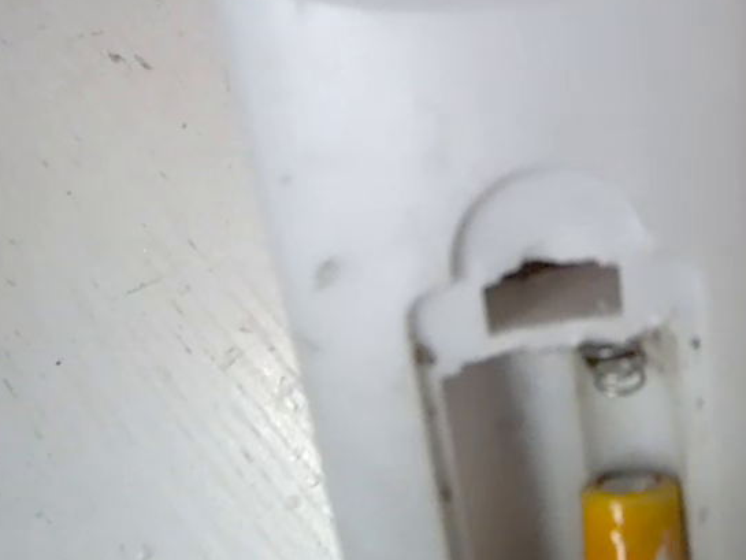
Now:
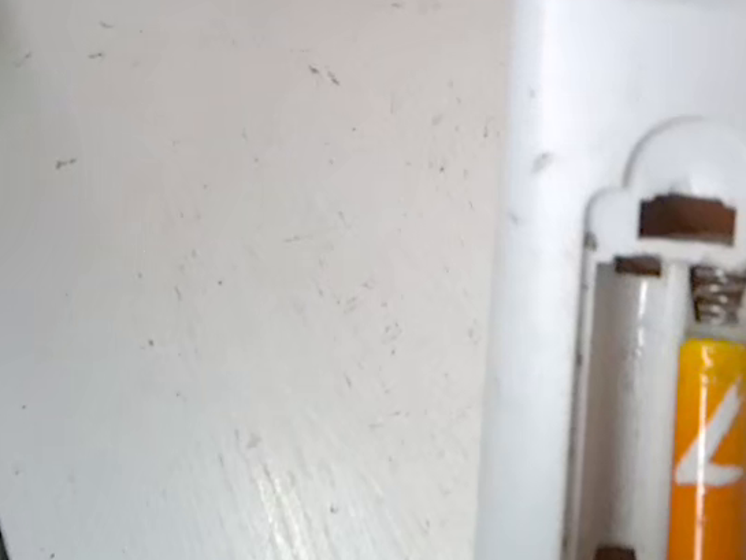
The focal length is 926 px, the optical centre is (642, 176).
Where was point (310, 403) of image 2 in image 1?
[204, 493]
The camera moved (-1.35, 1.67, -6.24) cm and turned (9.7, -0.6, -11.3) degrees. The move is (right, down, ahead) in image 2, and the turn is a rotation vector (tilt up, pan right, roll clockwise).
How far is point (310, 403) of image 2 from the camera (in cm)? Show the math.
Same point in image 1: (204, 493)
Lens distortion: small, but non-square pixels can throw off triangulation
Depth by eye ≈ 23.5 cm
